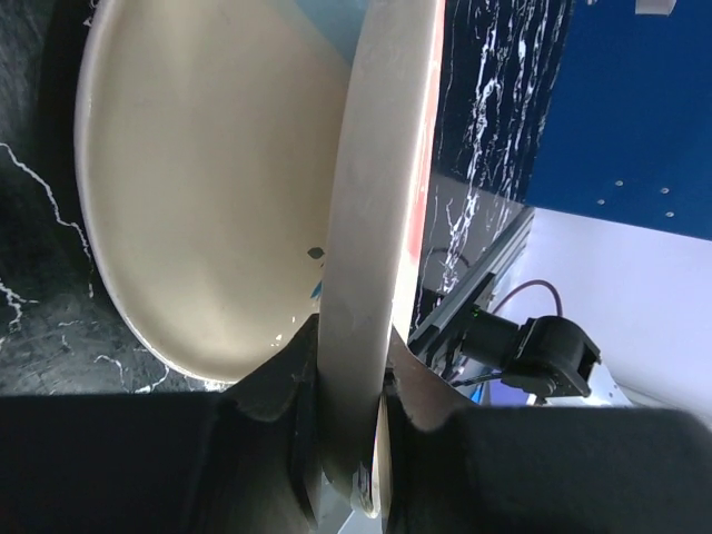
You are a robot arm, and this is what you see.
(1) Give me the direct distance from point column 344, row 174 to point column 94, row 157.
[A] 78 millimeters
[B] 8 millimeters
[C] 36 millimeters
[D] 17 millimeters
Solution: A
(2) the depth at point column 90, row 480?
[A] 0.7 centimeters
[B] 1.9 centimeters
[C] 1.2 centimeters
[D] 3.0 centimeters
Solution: D
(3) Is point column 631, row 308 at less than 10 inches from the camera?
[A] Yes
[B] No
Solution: B
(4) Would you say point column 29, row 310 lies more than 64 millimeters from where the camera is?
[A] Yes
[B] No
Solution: A
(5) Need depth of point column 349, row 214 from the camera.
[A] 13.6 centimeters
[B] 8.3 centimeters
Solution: B
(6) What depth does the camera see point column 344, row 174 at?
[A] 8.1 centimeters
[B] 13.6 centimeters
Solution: A
